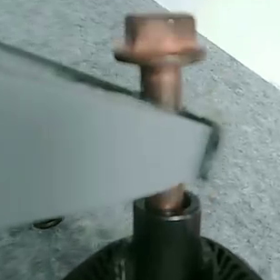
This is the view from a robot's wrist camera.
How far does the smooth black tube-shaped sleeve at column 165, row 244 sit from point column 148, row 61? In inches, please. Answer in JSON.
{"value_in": 1.9}

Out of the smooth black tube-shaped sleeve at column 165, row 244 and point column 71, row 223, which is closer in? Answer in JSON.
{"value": "smooth black tube-shaped sleeve at column 165, row 244"}

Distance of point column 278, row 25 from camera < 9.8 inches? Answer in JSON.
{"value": false}

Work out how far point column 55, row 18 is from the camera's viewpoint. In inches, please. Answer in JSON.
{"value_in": 16.8}

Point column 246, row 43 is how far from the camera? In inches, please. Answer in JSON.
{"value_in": 18.9}

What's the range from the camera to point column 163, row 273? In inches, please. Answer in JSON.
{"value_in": 4.3}

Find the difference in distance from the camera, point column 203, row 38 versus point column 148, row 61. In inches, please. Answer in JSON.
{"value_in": 16.6}

